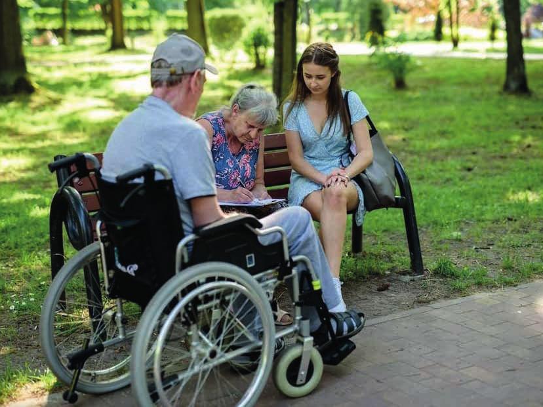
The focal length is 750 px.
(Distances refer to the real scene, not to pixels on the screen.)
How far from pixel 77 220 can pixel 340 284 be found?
151 centimetres

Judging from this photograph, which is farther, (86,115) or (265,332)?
(86,115)

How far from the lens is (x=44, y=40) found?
3747 cm

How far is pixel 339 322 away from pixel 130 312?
1.53m

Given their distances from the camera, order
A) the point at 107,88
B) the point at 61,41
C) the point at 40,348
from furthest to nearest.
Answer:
the point at 61,41
the point at 107,88
the point at 40,348

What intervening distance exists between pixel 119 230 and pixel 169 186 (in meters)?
0.31

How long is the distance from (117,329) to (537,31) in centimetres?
5072

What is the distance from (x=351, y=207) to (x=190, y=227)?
5.67 ft

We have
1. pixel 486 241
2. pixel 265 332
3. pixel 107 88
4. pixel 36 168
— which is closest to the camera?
pixel 265 332

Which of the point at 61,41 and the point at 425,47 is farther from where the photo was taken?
the point at 61,41

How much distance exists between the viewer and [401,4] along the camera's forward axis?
124 ft

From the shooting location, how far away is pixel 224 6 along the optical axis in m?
36.6

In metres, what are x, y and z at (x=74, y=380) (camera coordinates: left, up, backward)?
(0.87, -0.78, -3.31)

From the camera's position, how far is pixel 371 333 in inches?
166

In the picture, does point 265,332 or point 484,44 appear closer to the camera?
point 265,332

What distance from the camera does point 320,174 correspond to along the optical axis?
4748 mm

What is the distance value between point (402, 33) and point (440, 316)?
548 inches

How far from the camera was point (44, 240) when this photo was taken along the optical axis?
6293 mm

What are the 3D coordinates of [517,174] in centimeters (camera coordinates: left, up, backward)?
(-278, 33, -846)

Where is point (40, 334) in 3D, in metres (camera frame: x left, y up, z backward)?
(1.01, -0.58, -3.30)

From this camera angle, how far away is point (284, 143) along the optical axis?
532cm

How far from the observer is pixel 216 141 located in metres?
4.46

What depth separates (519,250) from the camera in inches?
226
